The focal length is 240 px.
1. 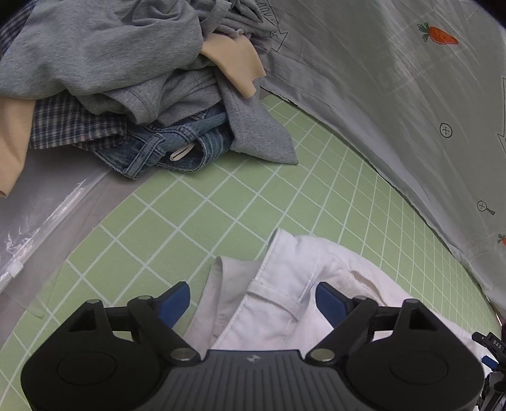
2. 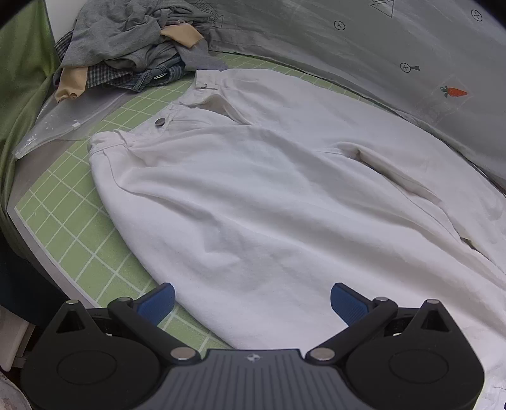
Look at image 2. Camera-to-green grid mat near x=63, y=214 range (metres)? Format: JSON {"estimate_m": 0.229}
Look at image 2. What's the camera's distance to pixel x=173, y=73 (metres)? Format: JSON {"estimate_m": 0.384}
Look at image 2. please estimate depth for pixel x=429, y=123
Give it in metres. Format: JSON {"estimate_m": 0.435}
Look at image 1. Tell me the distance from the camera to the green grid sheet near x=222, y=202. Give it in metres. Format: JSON {"estimate_m": 0.237}
